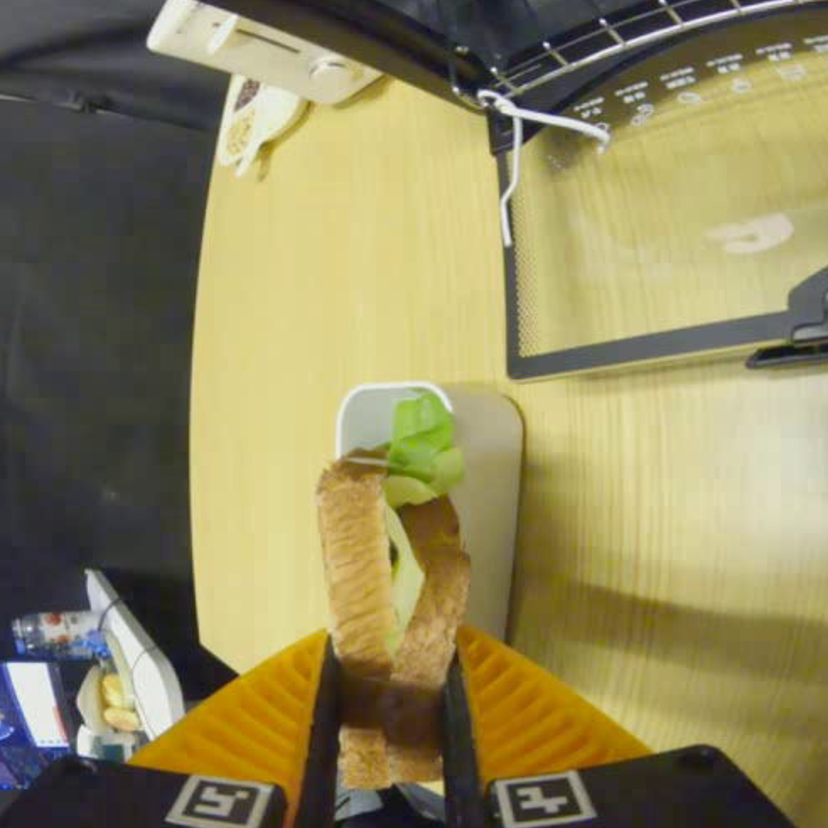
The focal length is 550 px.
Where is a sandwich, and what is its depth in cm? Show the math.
Location: (417, 619)
Endpoints: (330, 596), (468, 587)
Apparent size = √((468 − 330)² + (596 − 587)²) = 138 px
Real size ≈ 3.3 cm
Depth = focal length × real size / apparent size = 550 × 3.3 / 138 = 13.2 cm
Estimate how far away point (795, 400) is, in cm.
14.0
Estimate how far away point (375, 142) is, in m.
0.319
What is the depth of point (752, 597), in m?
0.141
